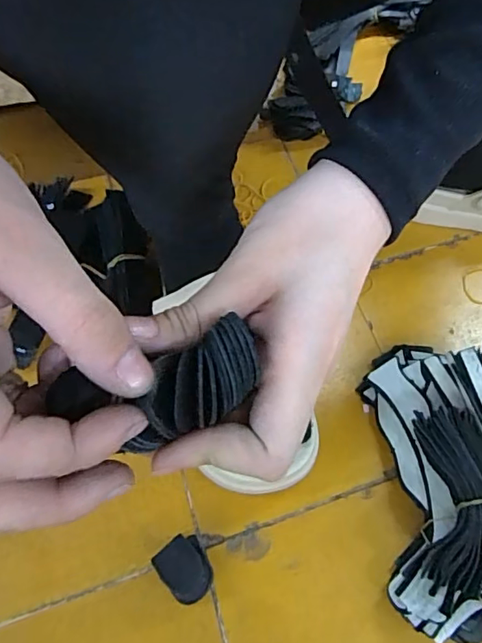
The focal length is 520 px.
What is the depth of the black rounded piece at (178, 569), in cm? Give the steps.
Edges: (167, 542), (205, 596)
Actual size ≈ 4.8 cm
Size in the image = sqrt((205 - 167)^2 + (596 - 542)^2) = 66 px
Depth = focal length * actual size / size in the image = 520 * 4.8 / 66 = 37.8 cm
